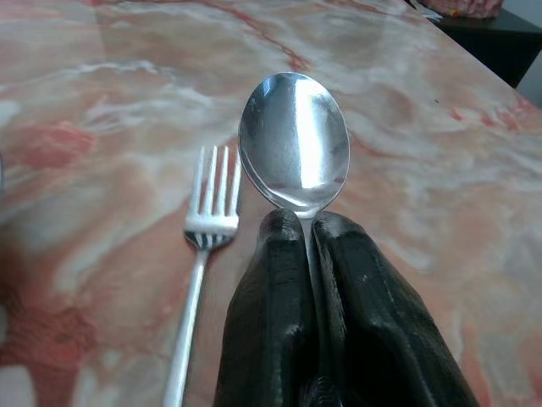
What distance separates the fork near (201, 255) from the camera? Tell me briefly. The fork near (201, 255) is at a depth of 5.5 inches.
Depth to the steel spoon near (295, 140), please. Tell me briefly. The distance from the camera to the steel spoon near (295, 140) is 5.0 inches.
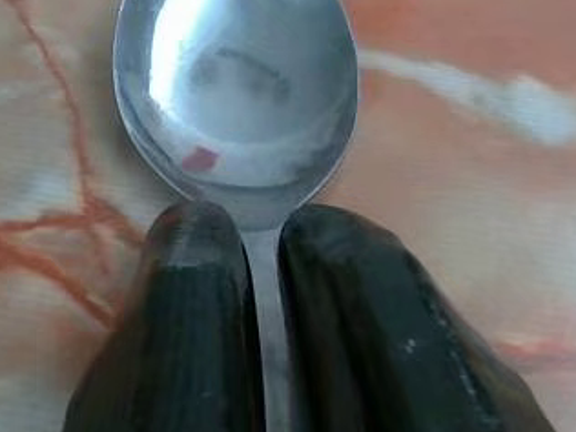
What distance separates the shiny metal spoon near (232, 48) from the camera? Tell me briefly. The shiny metal spoon near (232, 48) is at a depth of 5.4 inches.
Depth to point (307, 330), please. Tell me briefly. The distance from the camera to point (307, 330) is 3.4 inches.
